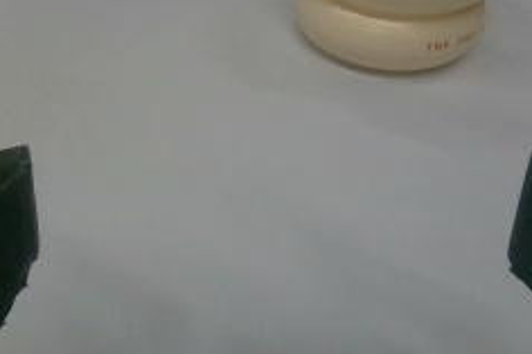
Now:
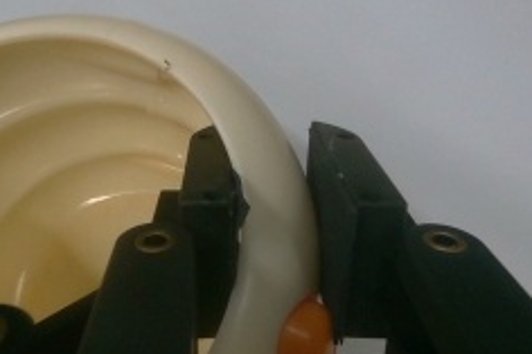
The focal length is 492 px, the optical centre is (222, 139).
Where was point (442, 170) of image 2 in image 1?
out of view
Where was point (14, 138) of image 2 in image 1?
out of view
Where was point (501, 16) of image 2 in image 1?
out of view
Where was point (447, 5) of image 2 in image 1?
out of view
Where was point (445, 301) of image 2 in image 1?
on the gripper
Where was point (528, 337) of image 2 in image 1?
on the gripper
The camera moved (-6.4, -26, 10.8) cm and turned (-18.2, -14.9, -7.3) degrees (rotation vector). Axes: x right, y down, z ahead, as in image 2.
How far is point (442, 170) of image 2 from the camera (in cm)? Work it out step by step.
Match in image 1: out of view, so can't triangulate
Depth by eye ≈ 20.3 cm
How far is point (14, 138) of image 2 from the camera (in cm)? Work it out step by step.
Match in image 1: out of view, so can't triangulate
Depth by eye ≈ 11.2 cm
